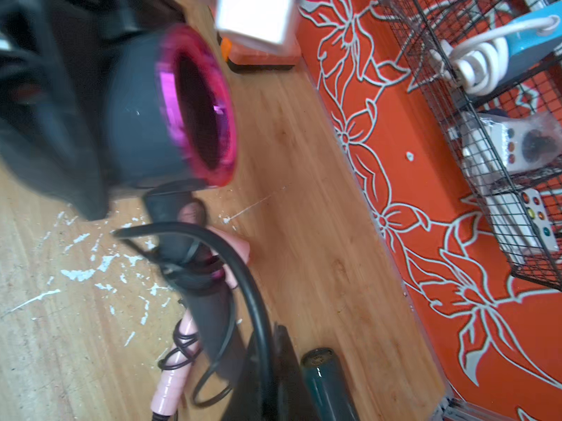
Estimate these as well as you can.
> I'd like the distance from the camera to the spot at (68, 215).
around 0.334 m
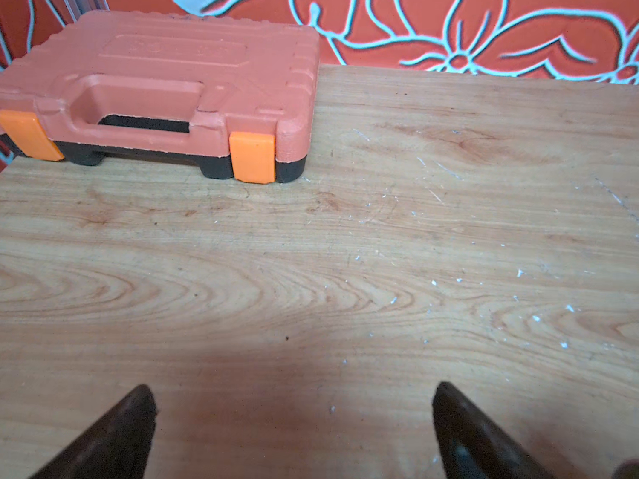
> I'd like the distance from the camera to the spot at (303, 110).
around 0.217 m
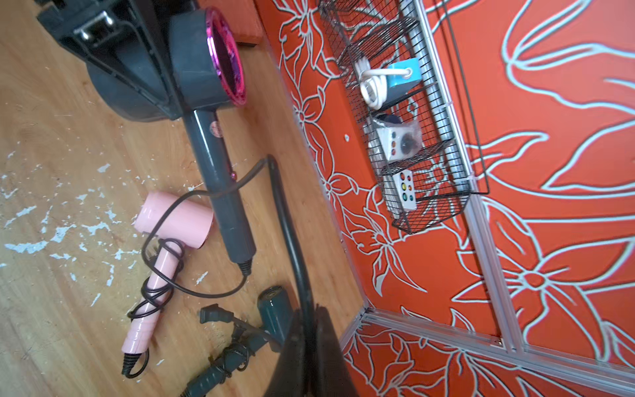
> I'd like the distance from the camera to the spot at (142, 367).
around 0.368 m
